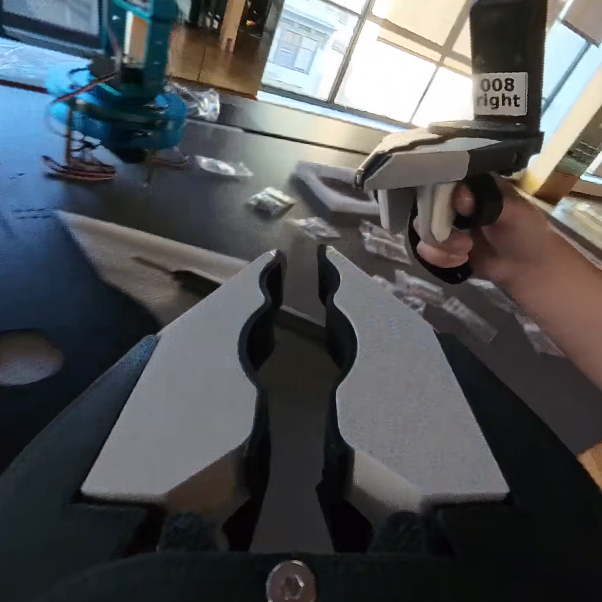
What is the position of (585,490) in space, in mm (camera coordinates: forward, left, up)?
(65, -43, -28)

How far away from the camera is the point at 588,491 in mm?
64

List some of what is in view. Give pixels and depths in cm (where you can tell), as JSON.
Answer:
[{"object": "dark table", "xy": [5, 118], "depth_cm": 42.8}, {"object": "white foam ring", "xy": [324, 192]}]

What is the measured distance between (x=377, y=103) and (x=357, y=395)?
514.0 centimetres

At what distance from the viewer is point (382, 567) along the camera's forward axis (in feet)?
0.17

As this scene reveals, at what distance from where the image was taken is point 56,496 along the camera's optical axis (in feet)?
0.21

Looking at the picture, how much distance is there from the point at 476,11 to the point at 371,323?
277 millimetres

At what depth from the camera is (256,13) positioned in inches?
113.05

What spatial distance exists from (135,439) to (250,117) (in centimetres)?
73.9

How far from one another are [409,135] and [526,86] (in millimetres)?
86

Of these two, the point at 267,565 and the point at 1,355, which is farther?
the point at 1,355

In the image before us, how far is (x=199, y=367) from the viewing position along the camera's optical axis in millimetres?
87

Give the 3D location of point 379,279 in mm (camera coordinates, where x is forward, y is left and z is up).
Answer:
(456, -85, 24)

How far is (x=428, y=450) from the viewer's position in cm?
7.1

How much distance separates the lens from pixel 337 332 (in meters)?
0.10

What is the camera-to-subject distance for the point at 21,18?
192.8 centimetres
